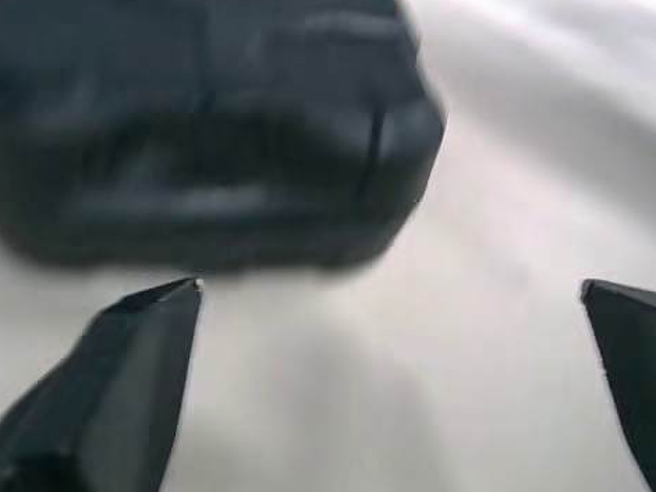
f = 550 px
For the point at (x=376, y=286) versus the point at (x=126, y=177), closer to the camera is the point at (x=126, y=177).
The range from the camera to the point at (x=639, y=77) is 0.35 metres.
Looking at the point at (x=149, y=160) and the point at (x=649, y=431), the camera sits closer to the point at (x=649, y=431).
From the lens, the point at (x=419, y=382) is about 0.16 metres away.
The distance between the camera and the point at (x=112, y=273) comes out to 0.16 metres.
